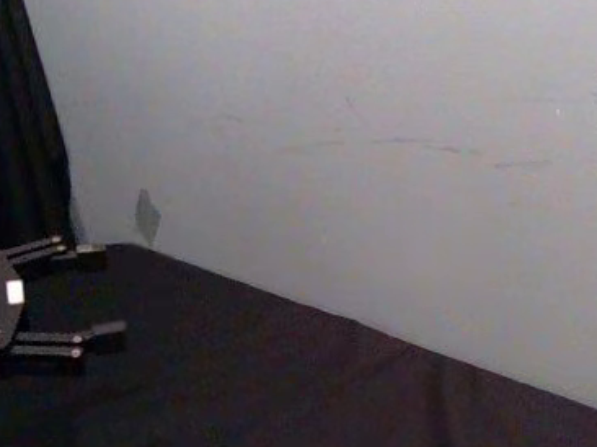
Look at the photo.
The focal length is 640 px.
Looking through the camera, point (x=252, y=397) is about 50.5 centimeters away.
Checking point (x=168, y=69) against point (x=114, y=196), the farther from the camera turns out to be point (x=114, y=196).
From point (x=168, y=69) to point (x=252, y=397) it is 40.0 centimeters.
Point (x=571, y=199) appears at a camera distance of 41.8 centimeters.
